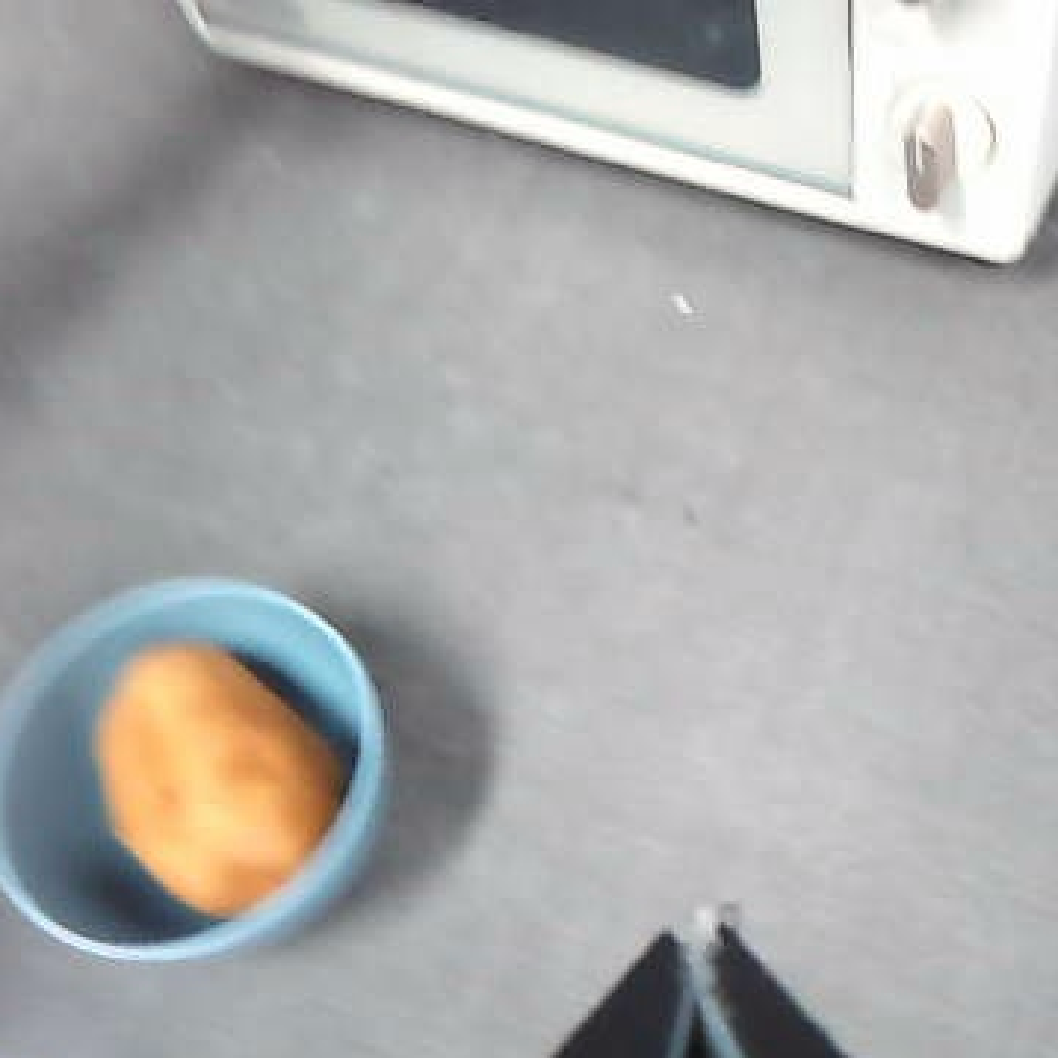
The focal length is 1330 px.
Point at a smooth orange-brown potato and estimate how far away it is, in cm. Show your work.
Pixel: (220, 781)
Opposite edges: (133, 852), (275, 699)
Span in the image = sqrt((275 - 133)^2 + (852 - 699)^2) = 209 px
Physical span ≈ 6.2 cm
Depth = focal length * physical span / span in the image = 1330 * 6.2 / 209 = 39.5 cm
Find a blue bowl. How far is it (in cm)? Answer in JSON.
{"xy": [63, 870], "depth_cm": 41.4}
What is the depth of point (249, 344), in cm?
53.6
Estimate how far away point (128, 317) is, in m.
0.548
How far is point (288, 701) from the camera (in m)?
0.449
